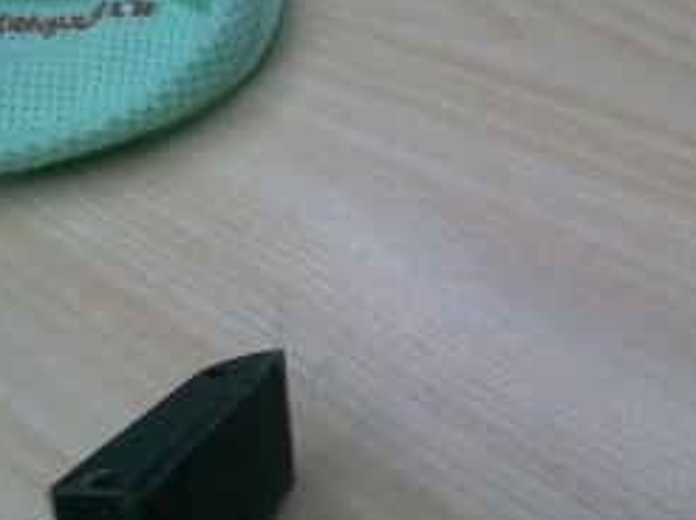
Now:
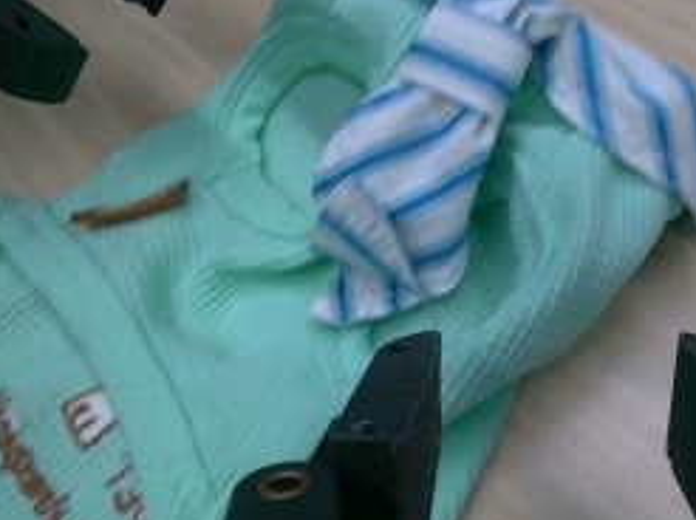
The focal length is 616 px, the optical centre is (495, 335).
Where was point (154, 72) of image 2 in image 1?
out of view
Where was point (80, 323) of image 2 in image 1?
out of view
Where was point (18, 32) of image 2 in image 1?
moved
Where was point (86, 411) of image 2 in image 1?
out of view
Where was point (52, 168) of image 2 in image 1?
out of view
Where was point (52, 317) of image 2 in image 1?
out of view
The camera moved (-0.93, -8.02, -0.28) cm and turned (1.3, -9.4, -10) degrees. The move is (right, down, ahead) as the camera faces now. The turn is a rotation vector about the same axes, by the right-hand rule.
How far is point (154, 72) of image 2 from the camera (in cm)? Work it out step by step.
Match in image 1: out of view, so can't triangulate
Depth ≈ 23.0 cm
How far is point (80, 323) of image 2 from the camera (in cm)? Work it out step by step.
Match in image 1: out of view, so can't triangulate
Depth ≈ 17.0 cm
